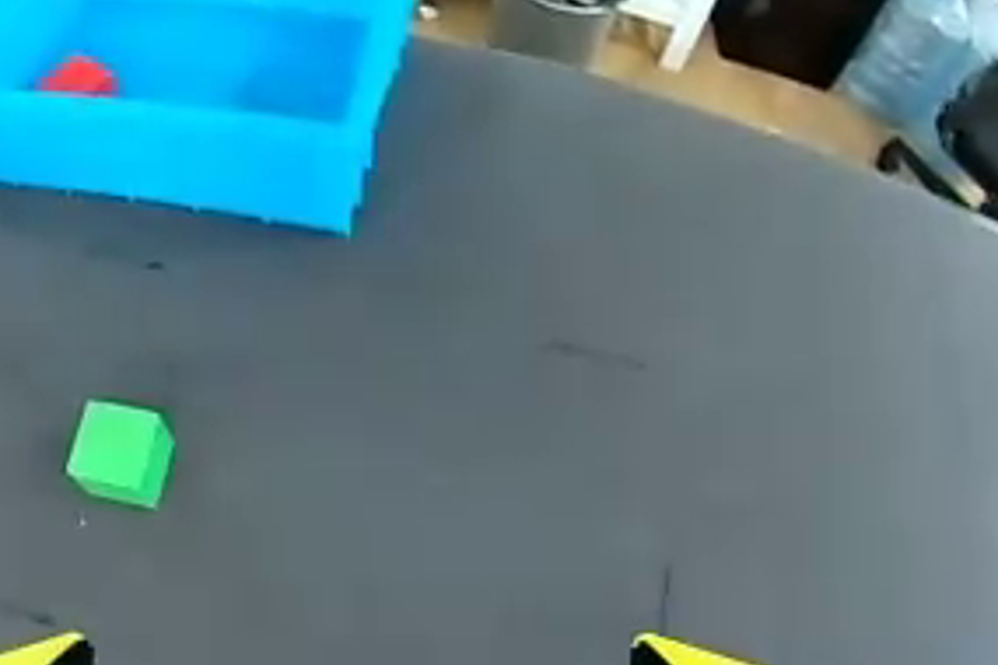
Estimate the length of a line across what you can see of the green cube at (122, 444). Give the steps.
Actual size: about 3.5 cm
Edge pixels: (109, 500), (132, 408)
Apparent size = sqrt((132 - 109)^2 + (500 - 408)^2) = 95 px
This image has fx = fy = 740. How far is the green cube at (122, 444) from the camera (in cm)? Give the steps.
Distance from the camera = focal length * actual size / apparent size = 740 * 3.5 / 95 = 27.3 cm
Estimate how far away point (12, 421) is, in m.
0.285
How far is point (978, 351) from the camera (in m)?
0.332
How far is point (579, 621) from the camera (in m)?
0.268
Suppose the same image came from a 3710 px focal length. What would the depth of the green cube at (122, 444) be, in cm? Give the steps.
Distance from the camera = focal length * actual size / apparent size = 3710 * 3.5 / 95 = 136.7 cm
